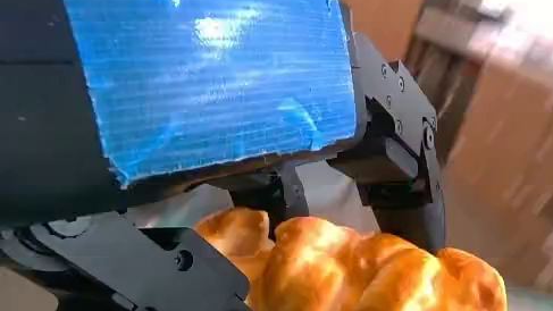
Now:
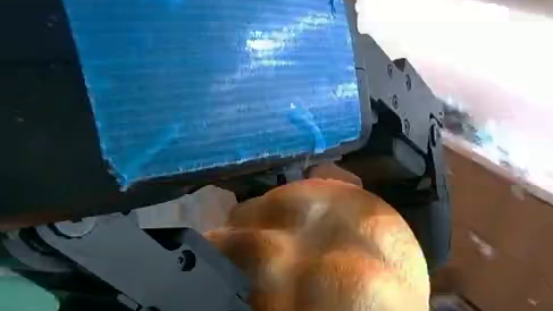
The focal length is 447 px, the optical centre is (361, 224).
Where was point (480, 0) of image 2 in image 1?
out of view
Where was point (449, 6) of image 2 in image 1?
out of view
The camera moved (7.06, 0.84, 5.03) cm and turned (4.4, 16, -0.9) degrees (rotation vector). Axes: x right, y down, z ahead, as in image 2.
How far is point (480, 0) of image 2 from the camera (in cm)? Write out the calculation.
Same point in image 1: out of view, so can't triangulate
Depth by eye ≈ 207.4 cm
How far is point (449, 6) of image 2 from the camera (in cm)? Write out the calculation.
Same point in image 1: out of view, so can't triangulate
Depth by eye ≈ 231.8 cm
